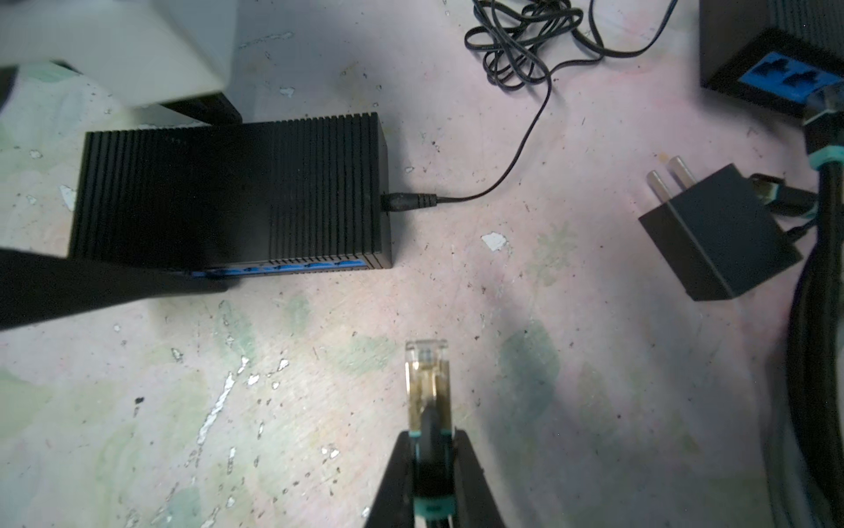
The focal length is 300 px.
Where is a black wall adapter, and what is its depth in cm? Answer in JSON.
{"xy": [717, 233], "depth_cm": 13.3}
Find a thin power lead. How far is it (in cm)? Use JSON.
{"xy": [499, 182], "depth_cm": 16.5}
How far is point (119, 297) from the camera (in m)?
0.102
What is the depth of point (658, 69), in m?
0.178
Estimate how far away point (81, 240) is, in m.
0.133
